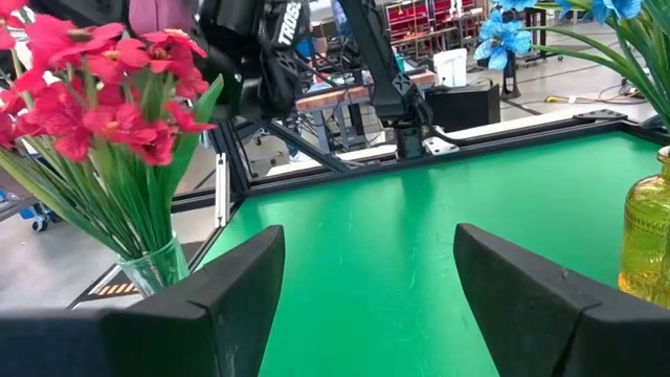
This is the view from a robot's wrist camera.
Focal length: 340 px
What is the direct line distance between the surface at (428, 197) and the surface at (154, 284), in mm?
407

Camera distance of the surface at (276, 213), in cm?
61.8

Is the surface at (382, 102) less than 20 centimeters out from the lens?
no

